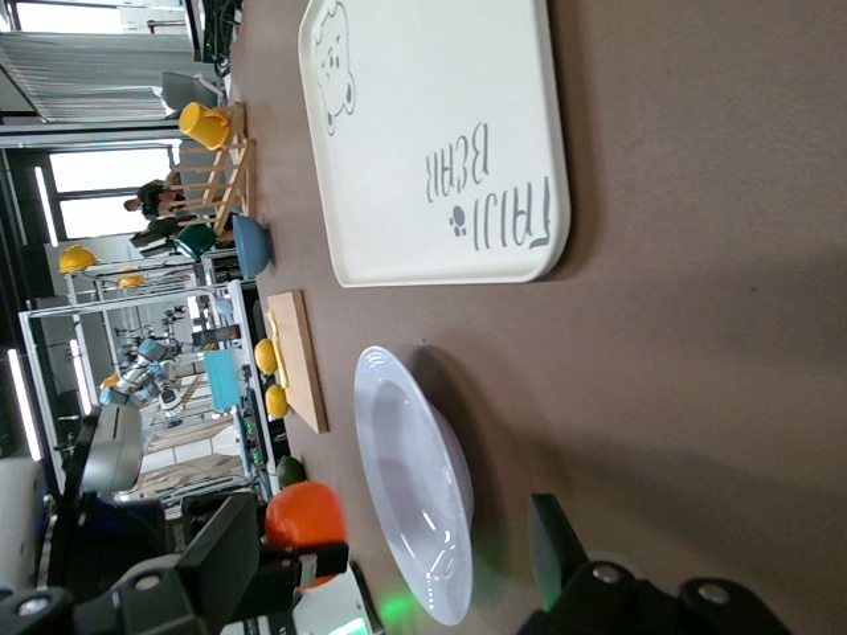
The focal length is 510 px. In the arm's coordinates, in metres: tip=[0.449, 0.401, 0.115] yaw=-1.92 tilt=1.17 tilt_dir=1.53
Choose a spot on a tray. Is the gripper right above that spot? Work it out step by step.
Tray: at (433, 109)
Going straight down, the gripper lands at: (654, 419)
Offset right in the image ≈ -0.191 m
Offset up in the image ≈ 0.116 m
Image right, in the arm's axes = (cos(yaw), sin(yaw)) = (cos(-1.92), sin(-1.92)) = (-0.342, -0.940)
Image up, in the arm's axes = (-sin(yaw), cos(yaw)) = (0.940, -0.342)
Move = offset right × image right + offset up × image up = -0.191 × (-0.342, -0.940) + 0.116 × (0.940, -0.342) = (0.174, 0.140) m
New position = tip + move = (0.449, 0.401) + (0.174, 0.140) = (0.623, 0.541) m
Length of the move = √(0.174² + 0.140²) = 0.223 m
Lined up (within 0.02 m)? 0.223 ≥ 0.02, so no
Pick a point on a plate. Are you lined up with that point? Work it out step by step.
Plate: at (416, 468)
Going straight down, the gripper lands at: (654, 419)
Offset right in the image ≈ -0.213 m
Offset up in the image ≈ -0.177 m
Image right, in the arm's axes = (cos(yaw), sin(yaw)) = (cos(-1.92), sin(-1.92)) = (-0.342, -0.940)
Image up, in the arm's axes = (-sin(yaw), cos(yaw)) = (0.940, -0.342)
Move = offset right × image right + offset up × image up = -0.213 × (-0.342, -0.940) + (-0.177) × (0.940, -0.342) = (-0.094, 0.261) m
New position = tip + move = (0.449, 0.401) + (-0.094, 0.261) = (0.355, 0.662) m
Length of the move = √((-0.094)² + 0.261²) = 0.277 m
Lined up (within 0.02 m)? 0.277 ≥ 0.02, so no
